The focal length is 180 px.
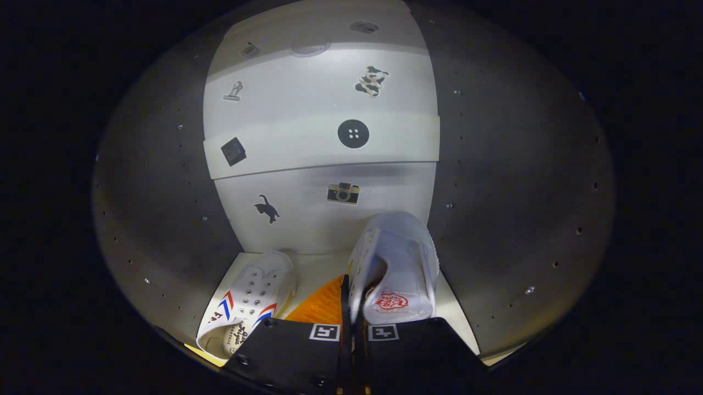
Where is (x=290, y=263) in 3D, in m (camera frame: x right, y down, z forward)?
(-0.096, 0.098, 0.239)

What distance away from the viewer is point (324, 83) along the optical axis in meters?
0.171

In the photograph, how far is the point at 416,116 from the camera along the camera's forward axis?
194 millimetres

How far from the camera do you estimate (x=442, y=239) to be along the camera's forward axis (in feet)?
0.737

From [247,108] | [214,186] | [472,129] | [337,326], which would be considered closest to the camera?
[337,326]

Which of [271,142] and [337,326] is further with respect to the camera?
[271,142]

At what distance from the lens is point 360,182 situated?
0.237 meters

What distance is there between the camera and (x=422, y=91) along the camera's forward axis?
17.7 centimetres

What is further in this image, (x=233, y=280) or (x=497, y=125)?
(x=233, y=280)

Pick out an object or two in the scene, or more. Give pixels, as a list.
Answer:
- open shoe cabinet (165,219)

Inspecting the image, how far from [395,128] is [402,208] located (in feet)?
0.426

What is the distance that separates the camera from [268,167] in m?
0.219

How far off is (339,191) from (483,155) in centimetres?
18.1

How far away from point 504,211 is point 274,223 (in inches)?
11.51

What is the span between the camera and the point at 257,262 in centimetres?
22.8

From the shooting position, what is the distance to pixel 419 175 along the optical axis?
234 millimetres

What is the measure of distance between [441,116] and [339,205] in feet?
0.651

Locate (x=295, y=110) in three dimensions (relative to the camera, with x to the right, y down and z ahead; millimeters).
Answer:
(-75, -134, 186)
